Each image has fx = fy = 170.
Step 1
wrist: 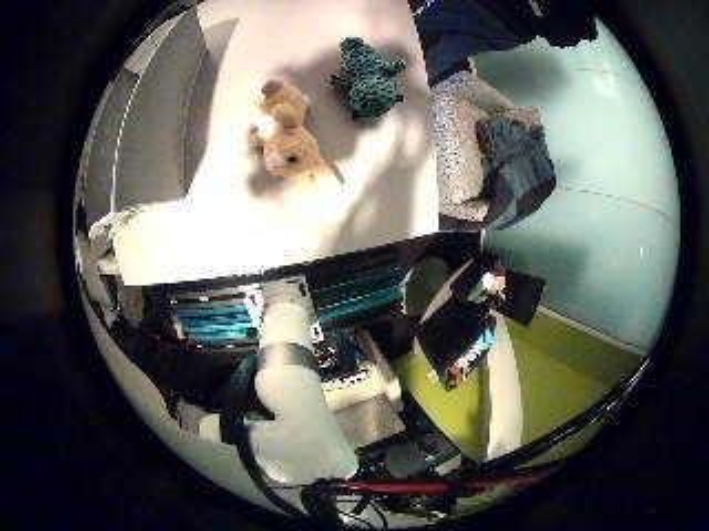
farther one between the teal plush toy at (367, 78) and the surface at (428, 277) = The surface at (428, 277)
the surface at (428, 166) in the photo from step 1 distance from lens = 35.6 centimetres
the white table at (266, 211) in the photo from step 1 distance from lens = 24.0 centimetres
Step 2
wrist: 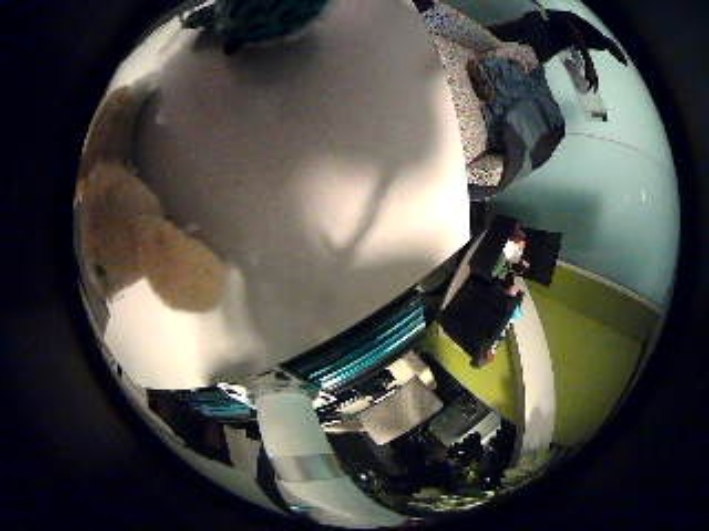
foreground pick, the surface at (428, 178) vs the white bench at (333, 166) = The white bench at (333, 166)
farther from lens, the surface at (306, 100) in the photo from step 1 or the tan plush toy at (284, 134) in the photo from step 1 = The surface at (306, 100) in the photo from step 1
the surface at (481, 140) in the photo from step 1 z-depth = 85.0 centimetres
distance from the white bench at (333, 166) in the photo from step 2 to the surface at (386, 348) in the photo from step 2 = 30.8 centimetres
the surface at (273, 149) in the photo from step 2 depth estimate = 8.9 centimetres
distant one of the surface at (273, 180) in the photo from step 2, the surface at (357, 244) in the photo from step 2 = The surface at (357, 244) in the photo from step 2
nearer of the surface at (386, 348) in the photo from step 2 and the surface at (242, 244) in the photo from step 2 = The surface at (242, 244) in the photo from step 2
